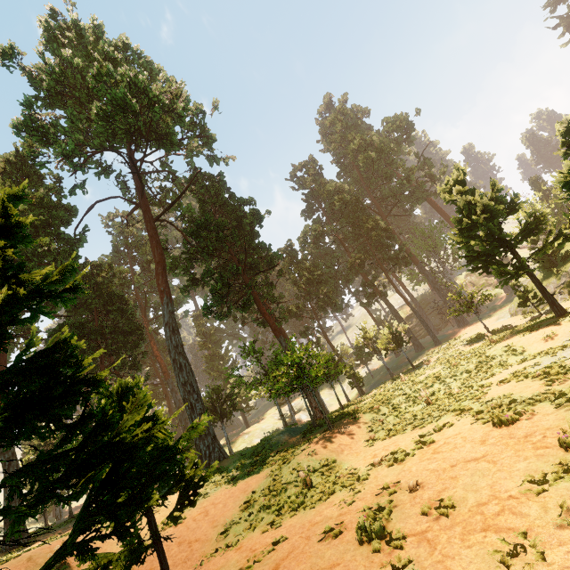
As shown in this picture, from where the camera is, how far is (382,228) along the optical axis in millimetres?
39844

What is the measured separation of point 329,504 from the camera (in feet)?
30.5

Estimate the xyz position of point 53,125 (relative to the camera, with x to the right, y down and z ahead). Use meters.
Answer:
(-20.20, -13.97, 24.91)

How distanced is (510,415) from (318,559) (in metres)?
7.29

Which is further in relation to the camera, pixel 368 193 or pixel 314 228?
pixel 368 193

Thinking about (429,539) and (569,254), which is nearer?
(429,539)

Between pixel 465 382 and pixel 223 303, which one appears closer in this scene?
pixel 465 382

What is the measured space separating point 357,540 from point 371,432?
8.81m

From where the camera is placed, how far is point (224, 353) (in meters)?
53.4

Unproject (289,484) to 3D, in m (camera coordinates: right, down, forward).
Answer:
(0.20, 8.33, 11.88)

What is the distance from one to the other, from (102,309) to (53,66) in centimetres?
2286

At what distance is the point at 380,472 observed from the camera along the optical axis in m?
9.76

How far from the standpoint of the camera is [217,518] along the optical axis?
12.0 meters

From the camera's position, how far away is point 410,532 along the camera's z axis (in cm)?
616

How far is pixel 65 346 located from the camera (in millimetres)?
4348

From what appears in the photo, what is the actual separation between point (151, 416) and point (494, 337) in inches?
972

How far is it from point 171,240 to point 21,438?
239 ft

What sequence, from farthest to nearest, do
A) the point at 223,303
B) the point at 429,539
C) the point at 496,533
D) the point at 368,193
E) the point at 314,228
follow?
the point at 368,193 → the point at 314,228 → the point at 223,303 → the point at 429,539 → the point at 496,533

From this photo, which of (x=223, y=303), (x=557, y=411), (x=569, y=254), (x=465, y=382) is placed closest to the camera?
(x=557, y=411)

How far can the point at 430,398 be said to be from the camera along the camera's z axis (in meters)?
15.9

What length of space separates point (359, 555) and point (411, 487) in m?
2.37

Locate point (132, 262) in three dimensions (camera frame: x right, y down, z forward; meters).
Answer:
(-27.58, -4.10, 51.47)

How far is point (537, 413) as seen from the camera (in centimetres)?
851
